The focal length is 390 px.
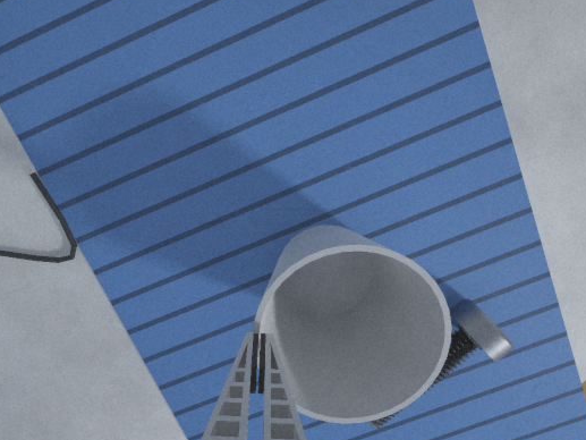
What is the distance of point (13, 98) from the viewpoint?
217mm

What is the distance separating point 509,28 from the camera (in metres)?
0.229

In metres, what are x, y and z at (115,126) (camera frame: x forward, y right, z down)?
(0.226, -0.108, -0.057)

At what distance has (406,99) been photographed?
0.234m

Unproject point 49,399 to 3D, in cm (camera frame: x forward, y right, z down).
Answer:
(27.4, -17.6, 12.9)

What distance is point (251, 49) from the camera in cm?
22.0

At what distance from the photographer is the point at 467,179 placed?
0.250m

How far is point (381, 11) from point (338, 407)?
21.5 cm

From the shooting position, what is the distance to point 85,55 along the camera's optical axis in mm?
214

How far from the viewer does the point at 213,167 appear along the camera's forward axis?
236 millimetres

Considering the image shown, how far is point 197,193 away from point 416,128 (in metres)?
0.140

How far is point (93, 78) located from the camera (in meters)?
0.217

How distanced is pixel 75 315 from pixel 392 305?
0.208m
